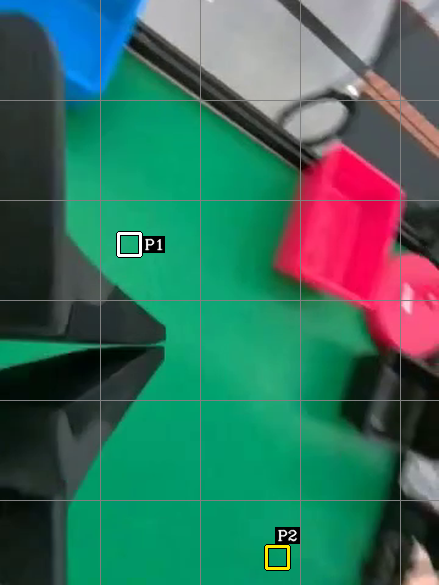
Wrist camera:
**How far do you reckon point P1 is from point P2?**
409 mm

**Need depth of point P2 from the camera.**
464 mm

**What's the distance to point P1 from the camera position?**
401 mm

